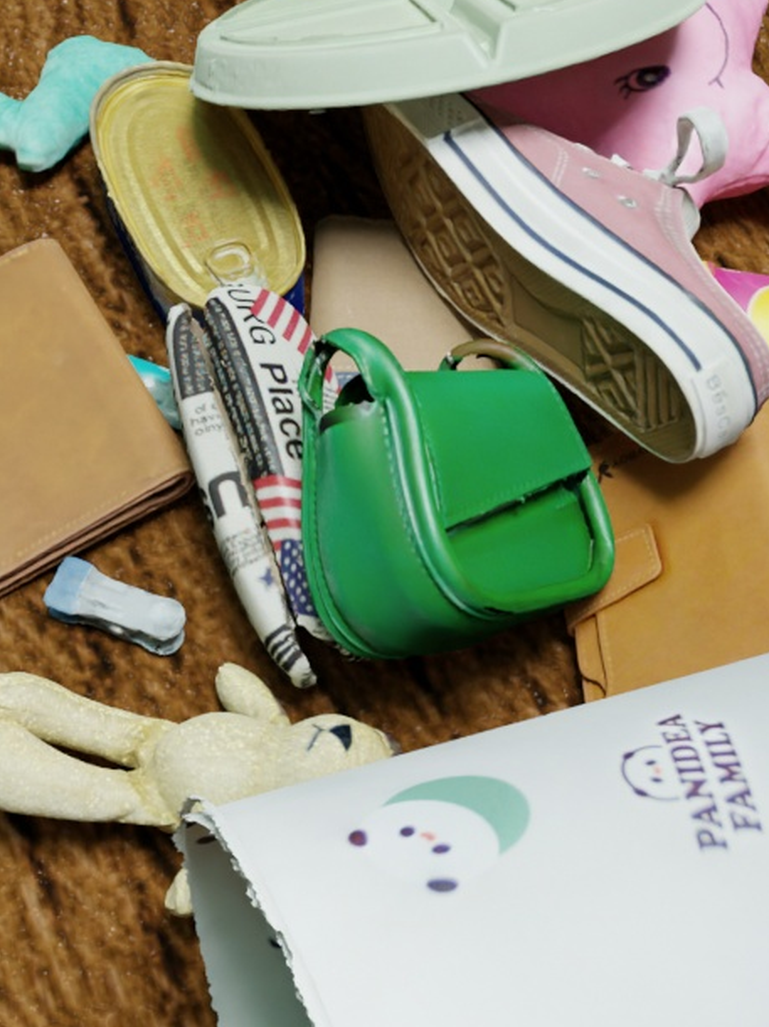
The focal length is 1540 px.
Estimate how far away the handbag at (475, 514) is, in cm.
58.2
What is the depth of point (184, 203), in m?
0.67
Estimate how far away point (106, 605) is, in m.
0.60
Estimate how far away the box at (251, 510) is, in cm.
60.4
